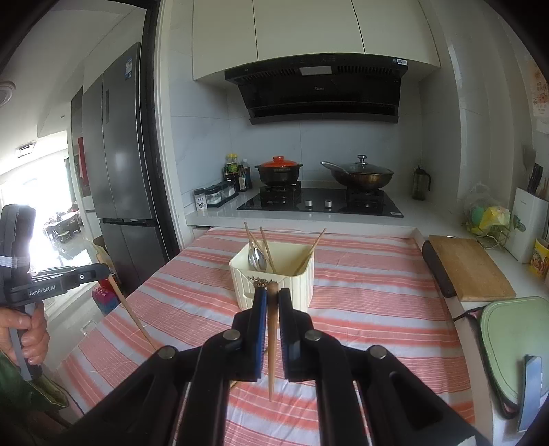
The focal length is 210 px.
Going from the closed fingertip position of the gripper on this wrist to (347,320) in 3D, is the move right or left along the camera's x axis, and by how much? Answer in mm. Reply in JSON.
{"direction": "right", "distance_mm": 163}

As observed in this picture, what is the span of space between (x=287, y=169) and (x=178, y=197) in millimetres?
548

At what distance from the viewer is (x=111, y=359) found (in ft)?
1.01

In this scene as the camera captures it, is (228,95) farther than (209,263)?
Yes

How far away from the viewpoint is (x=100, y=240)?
1610 mm

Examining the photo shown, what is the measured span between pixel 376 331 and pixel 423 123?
123.3 centimetres

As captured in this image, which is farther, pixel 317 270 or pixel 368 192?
pixel 368 192

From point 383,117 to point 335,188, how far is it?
1.824 ft

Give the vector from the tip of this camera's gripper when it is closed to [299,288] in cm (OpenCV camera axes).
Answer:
(5.2, 6.1, 26.1)

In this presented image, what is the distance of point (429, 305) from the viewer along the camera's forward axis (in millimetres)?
393

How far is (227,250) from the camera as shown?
0.75 m

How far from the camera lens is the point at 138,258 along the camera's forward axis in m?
1.23

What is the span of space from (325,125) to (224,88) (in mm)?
724

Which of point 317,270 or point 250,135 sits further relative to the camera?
point 250,135

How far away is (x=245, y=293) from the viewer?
0.44m

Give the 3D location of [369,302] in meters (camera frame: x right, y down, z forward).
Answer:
(0.233, 0.153, 0.444)

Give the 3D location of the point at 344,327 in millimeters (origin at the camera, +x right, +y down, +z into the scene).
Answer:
(154, 189, 394)

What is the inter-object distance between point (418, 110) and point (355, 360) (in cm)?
144.4

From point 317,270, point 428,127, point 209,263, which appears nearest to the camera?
point 317,270

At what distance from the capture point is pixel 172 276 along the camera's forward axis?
23.98 inches

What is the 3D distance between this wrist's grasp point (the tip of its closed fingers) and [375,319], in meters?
0.38

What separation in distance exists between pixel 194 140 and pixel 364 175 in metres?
0.87

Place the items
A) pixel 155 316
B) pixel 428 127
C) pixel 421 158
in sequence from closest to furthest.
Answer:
pixel 155 316, pixel 428 127, pixel 421 158

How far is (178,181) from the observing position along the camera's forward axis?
91.4cm

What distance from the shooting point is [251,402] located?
0.27 m

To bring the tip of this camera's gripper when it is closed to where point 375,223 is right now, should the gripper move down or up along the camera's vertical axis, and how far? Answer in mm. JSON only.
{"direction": "up", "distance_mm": 89}

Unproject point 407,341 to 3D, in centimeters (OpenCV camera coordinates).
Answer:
(27.7, 21.1, 32.4)
